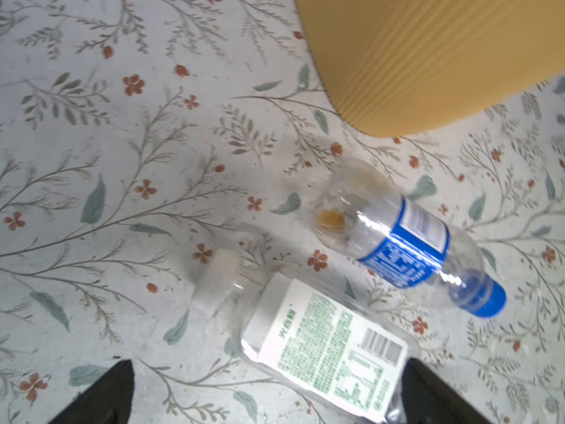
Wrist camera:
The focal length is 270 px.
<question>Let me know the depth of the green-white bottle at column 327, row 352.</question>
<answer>0.174 m.</answer>
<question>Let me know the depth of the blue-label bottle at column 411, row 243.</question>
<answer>0.180 m.</answer>
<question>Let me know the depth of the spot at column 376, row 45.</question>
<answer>0.178 m.</answer>
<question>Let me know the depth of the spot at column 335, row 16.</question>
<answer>0.203 m.</answer>
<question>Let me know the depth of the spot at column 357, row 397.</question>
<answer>0.174 m.</answer>
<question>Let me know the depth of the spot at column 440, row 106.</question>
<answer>0.199 m.</answer>
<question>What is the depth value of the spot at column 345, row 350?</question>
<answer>0.177 m.</answer>
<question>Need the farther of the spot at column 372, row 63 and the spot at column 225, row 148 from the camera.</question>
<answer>The spot at column 225, row 148.</answer>
